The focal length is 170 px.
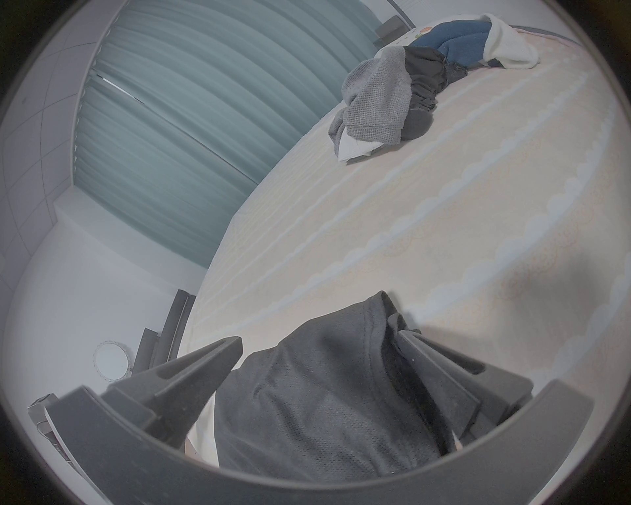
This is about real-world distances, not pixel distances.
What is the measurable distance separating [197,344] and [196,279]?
6.964ft

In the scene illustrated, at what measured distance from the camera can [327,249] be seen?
0.207 m

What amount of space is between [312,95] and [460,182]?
1.392 meters

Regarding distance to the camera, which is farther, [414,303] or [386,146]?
[386,146]

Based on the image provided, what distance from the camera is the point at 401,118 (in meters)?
0.167

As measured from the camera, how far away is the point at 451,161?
0.428 feet

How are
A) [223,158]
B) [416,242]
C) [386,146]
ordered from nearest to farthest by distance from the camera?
[416,242], [386,146], [223,158]

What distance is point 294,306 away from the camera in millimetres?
198

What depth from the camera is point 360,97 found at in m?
0.173

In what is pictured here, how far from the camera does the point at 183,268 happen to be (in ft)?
6.693

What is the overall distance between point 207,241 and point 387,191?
221.1 cm

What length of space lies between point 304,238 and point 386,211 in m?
0.133

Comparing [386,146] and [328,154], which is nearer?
[386,146]

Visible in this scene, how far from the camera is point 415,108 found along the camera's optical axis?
161 mm

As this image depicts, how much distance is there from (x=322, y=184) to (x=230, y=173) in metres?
1.413

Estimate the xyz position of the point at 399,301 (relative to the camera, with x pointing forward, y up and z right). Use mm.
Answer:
(115, -36, 62)

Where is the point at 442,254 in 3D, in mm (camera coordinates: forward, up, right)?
(107, -1, 93)

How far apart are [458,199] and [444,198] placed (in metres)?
0.014

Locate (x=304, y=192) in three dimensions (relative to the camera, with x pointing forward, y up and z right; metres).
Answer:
(0.367, 0.133, -0.024)

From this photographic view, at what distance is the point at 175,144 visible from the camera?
1.085 meters

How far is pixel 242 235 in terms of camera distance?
0.647 metres

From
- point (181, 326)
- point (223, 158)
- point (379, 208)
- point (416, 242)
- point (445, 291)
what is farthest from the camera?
point (181, 326)

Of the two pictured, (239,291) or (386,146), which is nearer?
(386,146)
